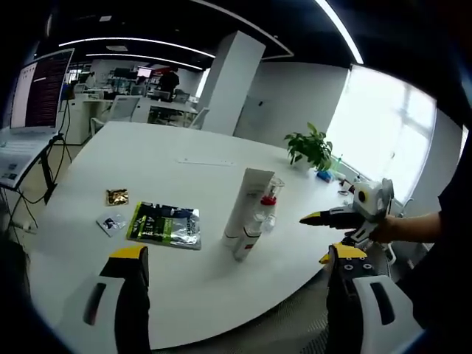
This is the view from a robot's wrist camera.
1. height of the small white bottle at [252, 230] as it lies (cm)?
12.1 centimetres
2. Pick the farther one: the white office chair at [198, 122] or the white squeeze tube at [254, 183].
The white office chair
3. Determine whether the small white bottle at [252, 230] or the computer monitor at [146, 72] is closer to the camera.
The small white bottle
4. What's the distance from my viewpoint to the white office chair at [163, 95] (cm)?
294.3 centimetres
